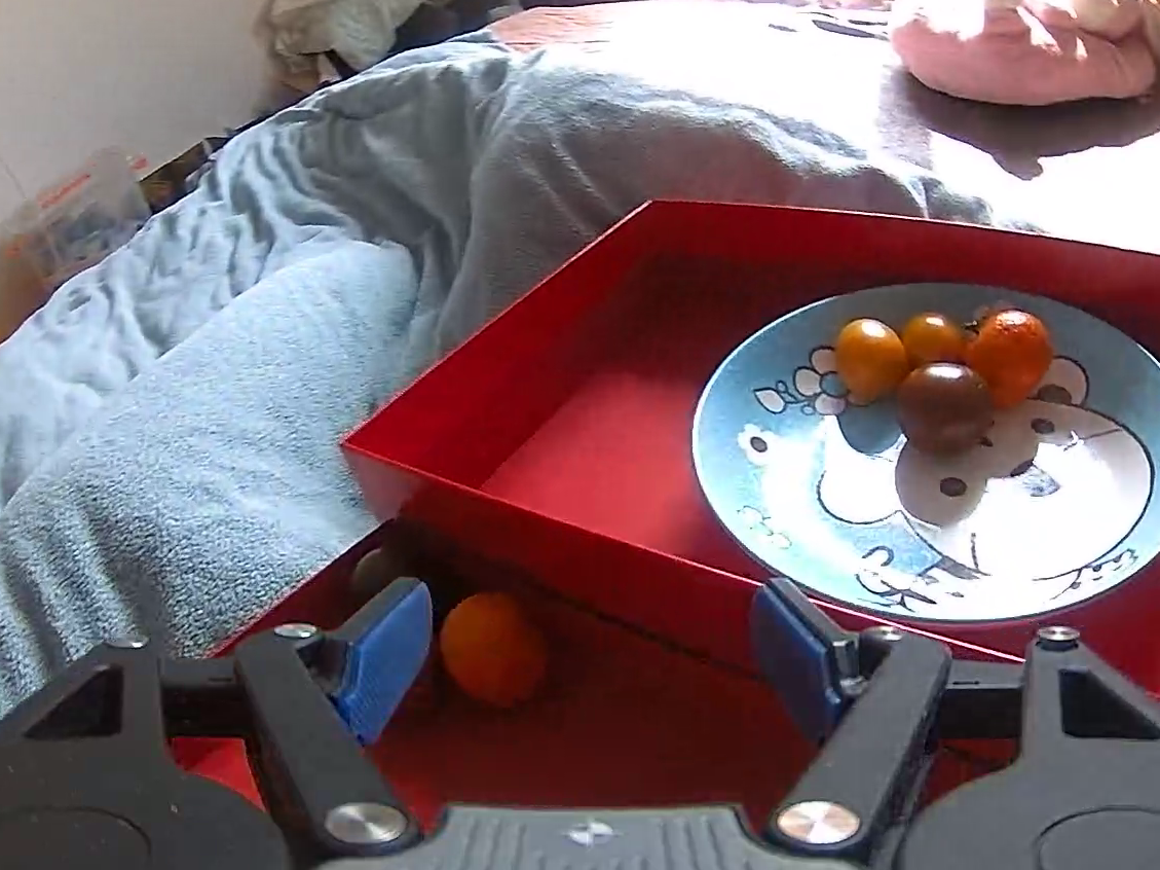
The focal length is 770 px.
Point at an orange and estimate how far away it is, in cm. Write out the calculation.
Position in the image: (492, 648)
Opposite edges: (459, 602), (527, 701)
Span in pixels = √((527 - 459)² + (701 - 602)²) = 120 px
True span ≈ 4.0 cm
Depth = focal length × true span / span in pixels = 770 × 4.0 / 120 = 25.7 cm
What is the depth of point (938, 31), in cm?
77.0
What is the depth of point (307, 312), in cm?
50.0
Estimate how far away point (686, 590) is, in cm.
20.5
